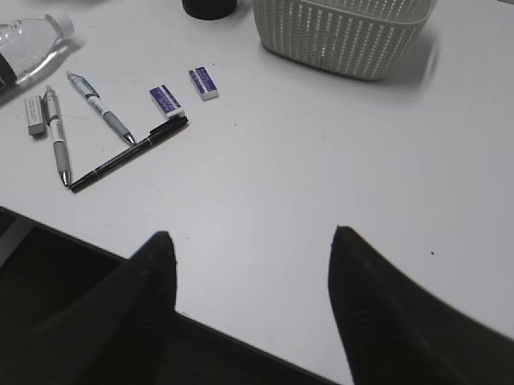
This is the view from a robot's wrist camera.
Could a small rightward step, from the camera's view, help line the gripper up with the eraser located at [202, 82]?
no
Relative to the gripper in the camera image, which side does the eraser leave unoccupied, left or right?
right
